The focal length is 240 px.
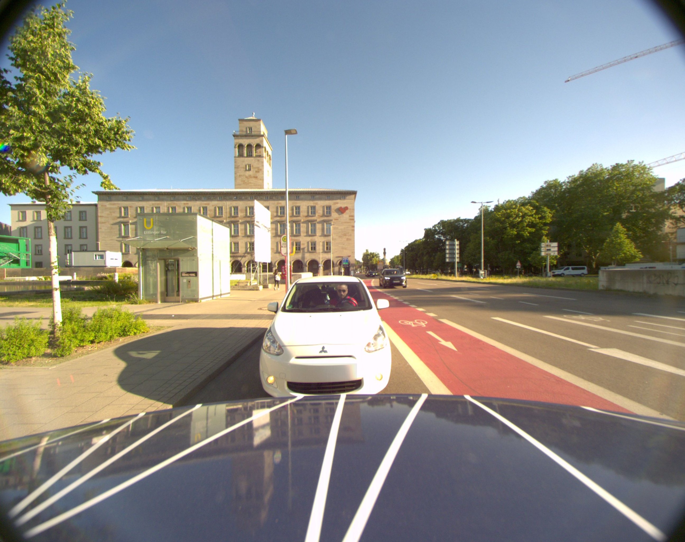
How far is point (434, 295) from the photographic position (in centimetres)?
1470

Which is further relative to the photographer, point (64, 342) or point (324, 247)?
point (324, 247)

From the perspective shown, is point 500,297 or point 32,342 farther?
point 500,297

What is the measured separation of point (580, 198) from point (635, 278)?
66.0m

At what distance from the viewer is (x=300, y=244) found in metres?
61.7

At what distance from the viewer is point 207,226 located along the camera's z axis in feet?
40.3

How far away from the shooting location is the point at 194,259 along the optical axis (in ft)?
37.1

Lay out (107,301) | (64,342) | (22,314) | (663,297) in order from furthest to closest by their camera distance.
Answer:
(107,301) > (663,297) > (22,314) > (64,342)

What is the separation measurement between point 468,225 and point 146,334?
262 feet

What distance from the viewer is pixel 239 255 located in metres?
55.7

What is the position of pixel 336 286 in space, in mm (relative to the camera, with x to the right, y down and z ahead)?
(-134, 234, 4405)

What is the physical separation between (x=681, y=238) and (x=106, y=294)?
7904 centimetres

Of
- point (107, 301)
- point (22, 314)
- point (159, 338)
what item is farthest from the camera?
point (107, 301)

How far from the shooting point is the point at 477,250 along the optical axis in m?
53.8

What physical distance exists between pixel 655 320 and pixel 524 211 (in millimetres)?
55256

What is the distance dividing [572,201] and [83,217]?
118269 mm

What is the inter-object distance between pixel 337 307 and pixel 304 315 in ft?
2.25

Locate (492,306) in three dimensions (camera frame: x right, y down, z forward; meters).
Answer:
(6.31, 1.37, 10.21)

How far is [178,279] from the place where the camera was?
1126 centimetres

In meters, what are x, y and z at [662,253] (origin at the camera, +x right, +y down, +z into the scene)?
(70.91, -4.56, 53.49)

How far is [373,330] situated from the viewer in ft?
10.3

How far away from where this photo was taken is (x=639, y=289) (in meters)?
10.8

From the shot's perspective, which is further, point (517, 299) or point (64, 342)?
point (517, 299)
